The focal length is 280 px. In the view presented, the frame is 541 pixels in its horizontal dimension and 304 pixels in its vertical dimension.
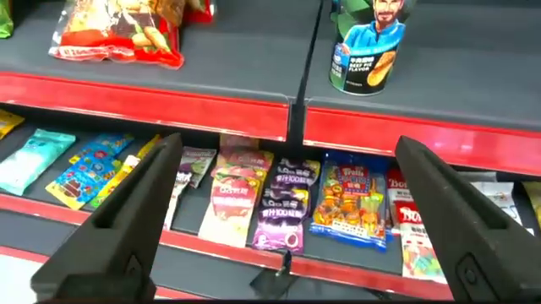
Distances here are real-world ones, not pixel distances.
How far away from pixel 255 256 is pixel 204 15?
1.576 ft

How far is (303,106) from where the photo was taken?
28.9cm

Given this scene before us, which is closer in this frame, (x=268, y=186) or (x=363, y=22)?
(x=363, y=22)

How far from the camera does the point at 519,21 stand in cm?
39.3

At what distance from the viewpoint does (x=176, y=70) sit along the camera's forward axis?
332mm

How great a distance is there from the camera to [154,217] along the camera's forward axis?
0.095 meters

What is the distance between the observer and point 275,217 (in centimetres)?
63.0

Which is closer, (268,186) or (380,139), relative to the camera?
(380,139)

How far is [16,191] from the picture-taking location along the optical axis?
0.722 metres

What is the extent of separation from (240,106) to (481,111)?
23.6 centimetres

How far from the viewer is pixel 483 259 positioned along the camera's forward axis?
74 mm

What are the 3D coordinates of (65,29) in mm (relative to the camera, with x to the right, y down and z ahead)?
(-262, -163, 353)

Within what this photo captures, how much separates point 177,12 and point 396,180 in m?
0.602

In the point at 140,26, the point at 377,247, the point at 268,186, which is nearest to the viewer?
the point at 140,26

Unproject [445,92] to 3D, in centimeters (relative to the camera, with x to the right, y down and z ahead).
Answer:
(18.3, -6.7, 28.7)

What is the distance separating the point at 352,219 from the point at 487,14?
424mm

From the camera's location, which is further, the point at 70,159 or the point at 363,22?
the point at 70,159

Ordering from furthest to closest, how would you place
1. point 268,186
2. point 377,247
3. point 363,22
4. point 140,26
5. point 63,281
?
point 268,186, point 377,247, point 140,26, point 363,22, point 63,281

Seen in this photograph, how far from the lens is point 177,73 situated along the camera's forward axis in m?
0.328

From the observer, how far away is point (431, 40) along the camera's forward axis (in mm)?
365

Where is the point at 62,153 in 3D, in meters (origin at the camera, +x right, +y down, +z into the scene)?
(-0.602, -0.012, 0.803)

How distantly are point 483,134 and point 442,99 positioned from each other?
5.1cm

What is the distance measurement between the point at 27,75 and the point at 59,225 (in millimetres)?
599
